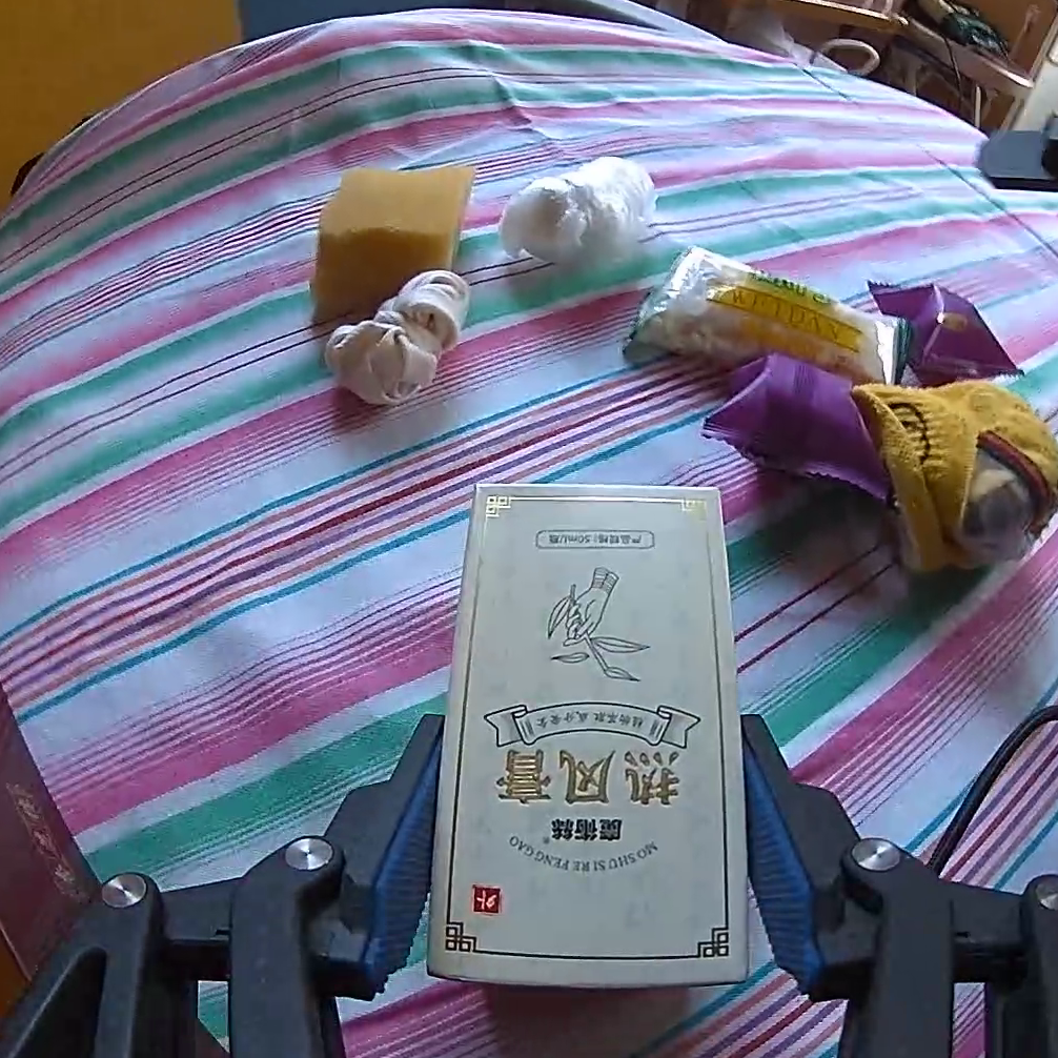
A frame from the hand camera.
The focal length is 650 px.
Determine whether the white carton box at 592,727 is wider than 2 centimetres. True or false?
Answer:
true
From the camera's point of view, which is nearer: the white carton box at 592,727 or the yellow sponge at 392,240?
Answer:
the white carton box
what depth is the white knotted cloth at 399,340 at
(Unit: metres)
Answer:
about 0.188 metres
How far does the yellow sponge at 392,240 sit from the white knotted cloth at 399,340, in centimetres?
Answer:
about 5.1 centimetres
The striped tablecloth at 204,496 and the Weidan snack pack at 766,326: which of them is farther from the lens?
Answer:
the Weidan snack pack
